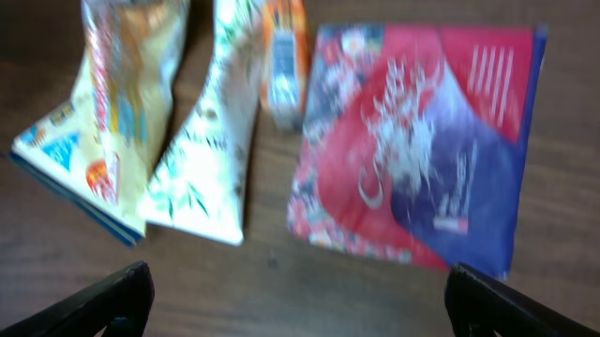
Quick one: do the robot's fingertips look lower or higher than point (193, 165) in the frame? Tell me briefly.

In the frame, the robot's fingertips appear lower than point (193, 165).

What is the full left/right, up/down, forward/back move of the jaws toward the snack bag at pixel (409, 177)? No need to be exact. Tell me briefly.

You'd move 2 inches to the right, 0 inches up and 3 inches forward.

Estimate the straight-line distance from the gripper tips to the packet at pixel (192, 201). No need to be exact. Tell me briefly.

The fingertips are 5 inches from the packet at pixel (192, 201).

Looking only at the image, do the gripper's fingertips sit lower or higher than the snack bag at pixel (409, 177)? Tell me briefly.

In the image, the gripper's fingertips appear lower than the snack bag at pixel (409, 177).

